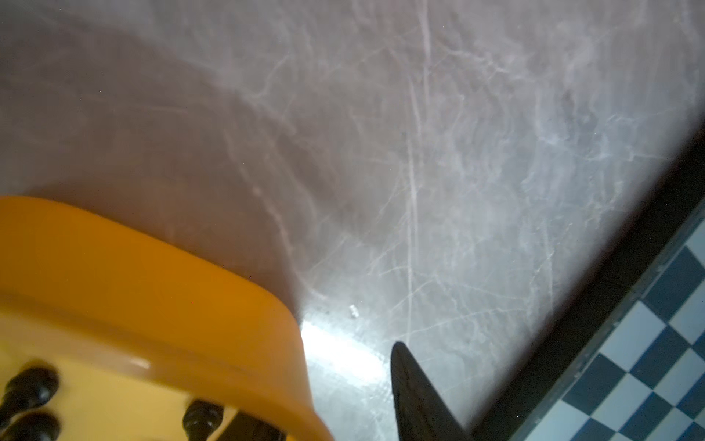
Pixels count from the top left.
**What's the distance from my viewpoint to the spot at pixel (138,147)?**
Somewhere near 0.10 metres.

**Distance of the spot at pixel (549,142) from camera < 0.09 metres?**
nope

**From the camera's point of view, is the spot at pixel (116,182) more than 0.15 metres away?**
nope

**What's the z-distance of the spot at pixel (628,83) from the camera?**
Looks like 0.13 metres.

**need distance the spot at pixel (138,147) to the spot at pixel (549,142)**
Approximately 0.19 metres.

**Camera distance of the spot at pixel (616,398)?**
0.16 metres, roughly.

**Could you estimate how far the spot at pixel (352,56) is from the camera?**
Somewhere near 0.10 metres.

